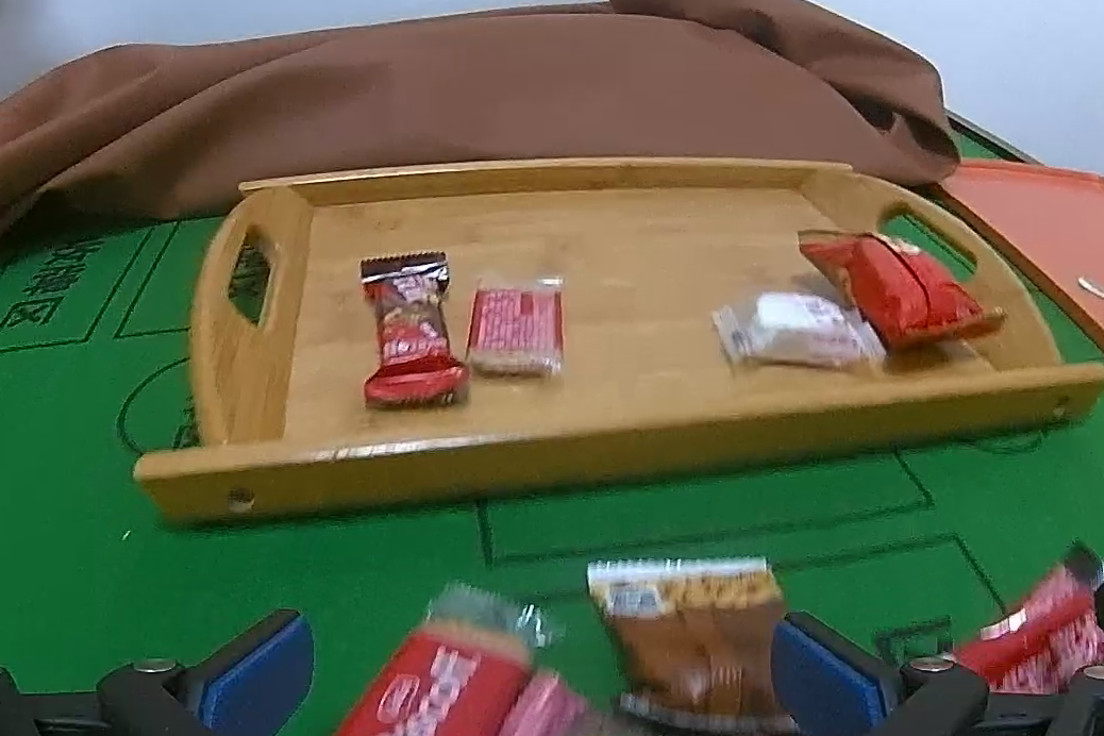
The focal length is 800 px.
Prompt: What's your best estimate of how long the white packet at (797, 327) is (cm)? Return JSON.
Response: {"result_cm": 6.7}

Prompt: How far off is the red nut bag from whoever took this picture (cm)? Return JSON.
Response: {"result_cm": 30.9}

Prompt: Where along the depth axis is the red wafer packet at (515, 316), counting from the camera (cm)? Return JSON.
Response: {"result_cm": 31.6}

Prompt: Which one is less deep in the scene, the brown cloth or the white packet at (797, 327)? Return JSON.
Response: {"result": "white packet"}

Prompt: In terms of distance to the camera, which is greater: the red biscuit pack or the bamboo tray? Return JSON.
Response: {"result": "bamboo tray"}

